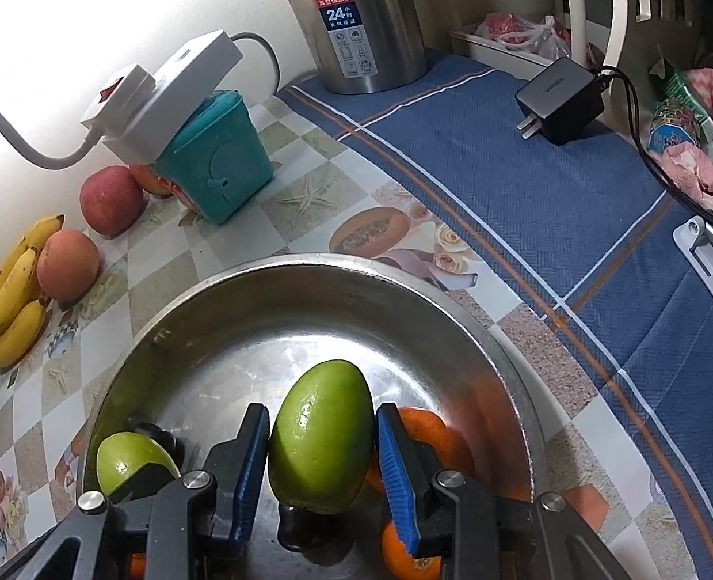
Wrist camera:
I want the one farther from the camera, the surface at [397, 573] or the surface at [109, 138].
The surface at [109, 138]
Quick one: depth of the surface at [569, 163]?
216 millimeters
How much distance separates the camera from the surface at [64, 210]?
322 millimeters
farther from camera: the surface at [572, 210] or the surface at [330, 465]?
The surface at [572, 210]
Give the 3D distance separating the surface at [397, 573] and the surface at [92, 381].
249 millimeters
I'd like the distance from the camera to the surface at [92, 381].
208 millimeters
